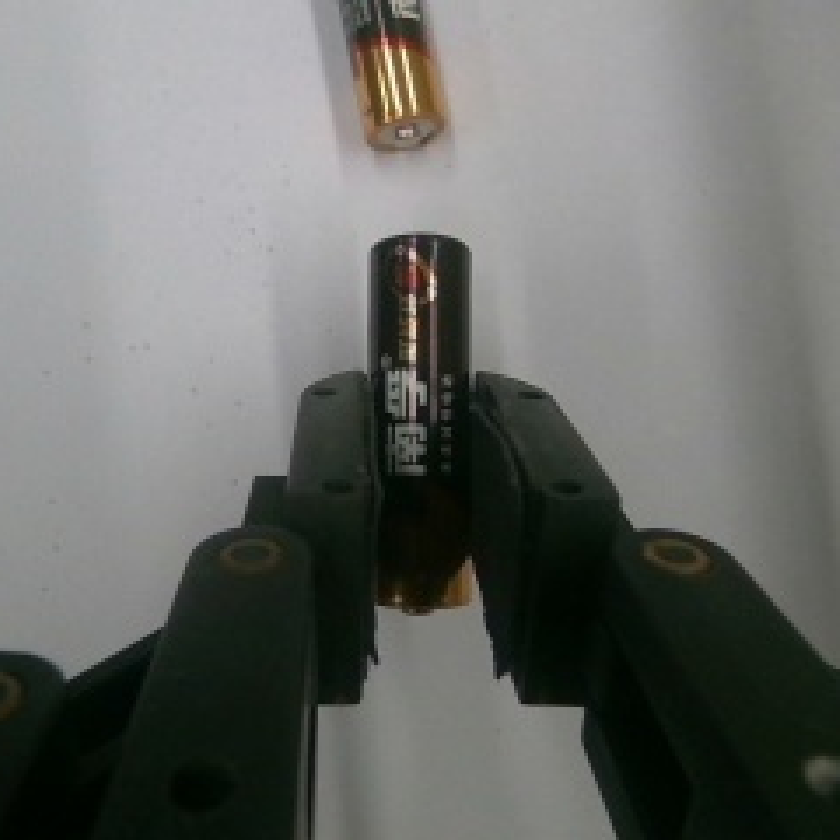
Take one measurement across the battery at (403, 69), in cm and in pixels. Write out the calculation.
True size ≈ 1.3 cm
Endpoints: (356, 78), (435, 64)
Size in pixels = sqrt((435 - 356)^2 + (78 - 64)^2) = 80 px
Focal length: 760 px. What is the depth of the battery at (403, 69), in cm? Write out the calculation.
Distance = focal length * true size / size in pixels = 760 * 1.3 / 80 = 12.3 cm
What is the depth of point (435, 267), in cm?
9.8
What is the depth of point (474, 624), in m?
0.133
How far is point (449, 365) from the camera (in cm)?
9.9
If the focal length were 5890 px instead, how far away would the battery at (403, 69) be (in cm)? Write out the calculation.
Distance = focal length * true size / size in pixels = 5890 * 1.3 / 80 = 95.7 cm
